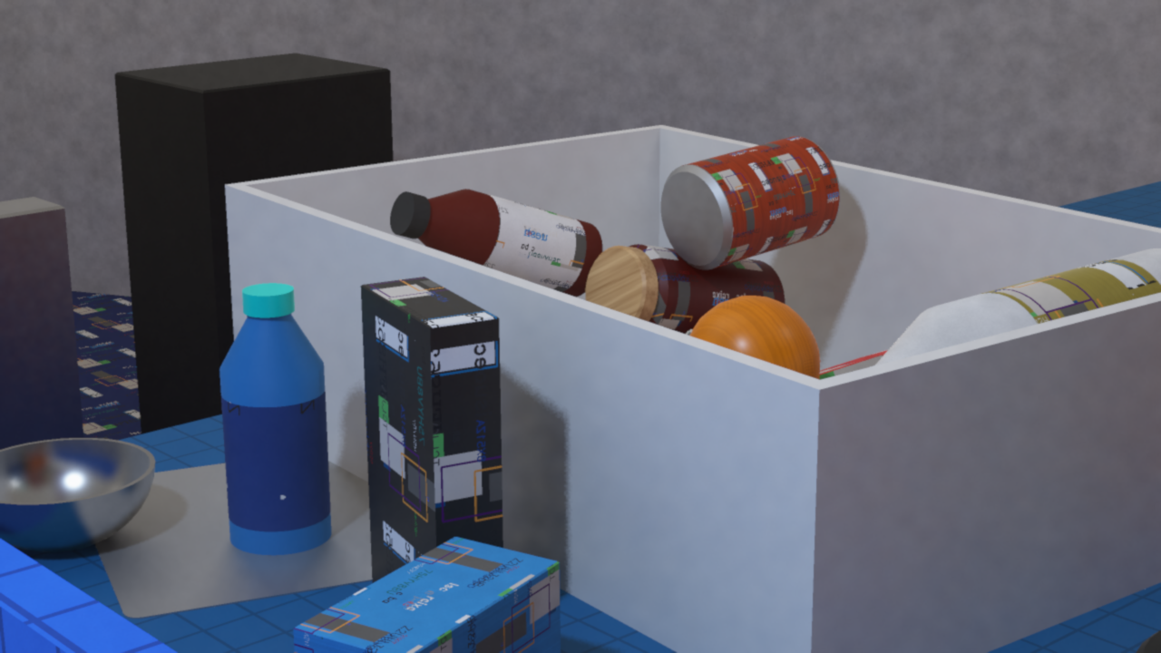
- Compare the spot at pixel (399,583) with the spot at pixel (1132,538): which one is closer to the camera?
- the spot at pixel (399,583)
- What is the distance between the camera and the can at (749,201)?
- 125 centimeters
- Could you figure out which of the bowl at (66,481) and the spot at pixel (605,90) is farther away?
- the spot at pixel (605,90)
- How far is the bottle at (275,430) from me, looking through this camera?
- 107 centimeters
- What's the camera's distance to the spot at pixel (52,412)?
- 263 centimeters
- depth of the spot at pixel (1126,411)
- 100 centimeters
